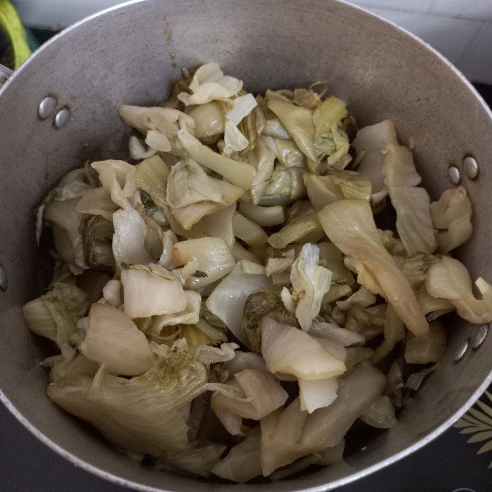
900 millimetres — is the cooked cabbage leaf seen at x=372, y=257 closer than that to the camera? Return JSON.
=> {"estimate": true}
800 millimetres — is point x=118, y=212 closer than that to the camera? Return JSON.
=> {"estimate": true}
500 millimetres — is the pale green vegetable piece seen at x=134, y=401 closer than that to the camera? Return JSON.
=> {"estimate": true}
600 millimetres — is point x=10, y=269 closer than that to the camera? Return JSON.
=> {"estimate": true}
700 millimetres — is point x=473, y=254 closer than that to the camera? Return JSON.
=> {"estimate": true}
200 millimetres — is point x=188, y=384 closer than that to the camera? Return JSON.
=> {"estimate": false}
